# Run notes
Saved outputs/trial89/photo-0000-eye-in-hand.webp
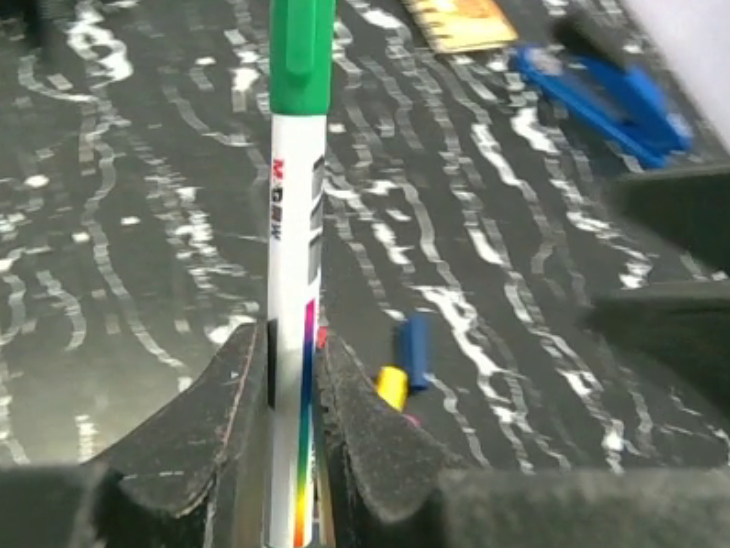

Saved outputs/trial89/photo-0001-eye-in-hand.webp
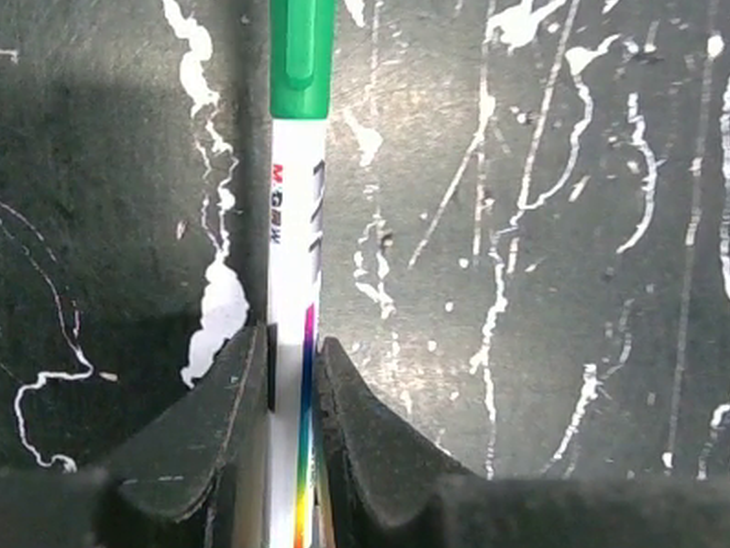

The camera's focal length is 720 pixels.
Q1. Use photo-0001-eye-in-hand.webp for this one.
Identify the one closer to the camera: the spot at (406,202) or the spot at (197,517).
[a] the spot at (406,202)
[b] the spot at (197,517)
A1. b

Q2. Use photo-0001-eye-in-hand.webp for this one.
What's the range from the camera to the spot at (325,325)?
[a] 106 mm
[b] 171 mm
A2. b

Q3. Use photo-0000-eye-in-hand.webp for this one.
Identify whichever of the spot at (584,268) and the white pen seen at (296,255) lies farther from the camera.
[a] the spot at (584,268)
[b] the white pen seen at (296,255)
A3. a

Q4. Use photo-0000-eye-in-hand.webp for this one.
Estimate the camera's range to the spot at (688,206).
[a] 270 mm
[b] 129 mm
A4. a

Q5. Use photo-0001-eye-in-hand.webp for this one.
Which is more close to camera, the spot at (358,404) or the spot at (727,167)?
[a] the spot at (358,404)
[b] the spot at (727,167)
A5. a

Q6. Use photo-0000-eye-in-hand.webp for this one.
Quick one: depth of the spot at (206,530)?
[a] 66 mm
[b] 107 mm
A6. a

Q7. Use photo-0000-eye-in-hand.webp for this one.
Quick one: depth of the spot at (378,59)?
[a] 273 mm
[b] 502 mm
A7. b

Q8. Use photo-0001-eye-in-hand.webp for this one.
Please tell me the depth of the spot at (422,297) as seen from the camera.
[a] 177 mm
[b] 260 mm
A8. a

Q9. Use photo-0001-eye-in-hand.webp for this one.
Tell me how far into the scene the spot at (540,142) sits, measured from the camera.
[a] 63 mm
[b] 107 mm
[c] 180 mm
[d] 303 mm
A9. c

